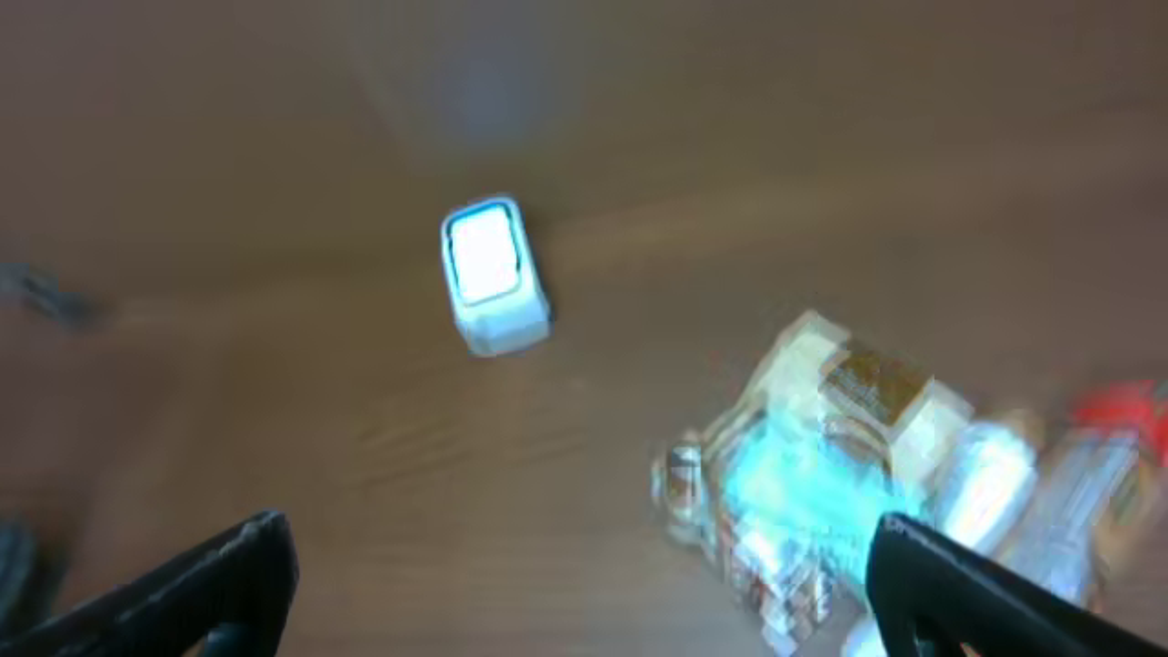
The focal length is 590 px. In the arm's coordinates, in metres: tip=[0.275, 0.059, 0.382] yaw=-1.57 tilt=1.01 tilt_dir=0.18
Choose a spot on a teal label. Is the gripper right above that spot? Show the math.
Teal label: at (803, 479)
Where the gripper would land: below the picture
Offset right in the picture ≈ 0.068 m
Offset up in the picture ≈ 0.113 m
Picture right, in the arm's axes = (cos(yaw), sin(yaw)) = (cos(-1.57), sin(-1.57)) = (0.001, -1.000)
Picture up, in the arm's axes = (-sin(yaw), cos(yaw)) = (1.000, 0.001)
Move = offset right * picture right + offset up * picture up = 0.068 * (0.001, -1.000) + 0.113 * (1.000, 0.001) = (0.113, -0.068) m
Target = tip + move = (0.275, 0.059) + (0.113, -0.068) = (0.388, -0.009) m
Distance to move = sqrt(0.113^2 + (-0.068)^2) = 0.132 m
Lined up (within 0.02 m)? 0.132 >= 0.02, so no
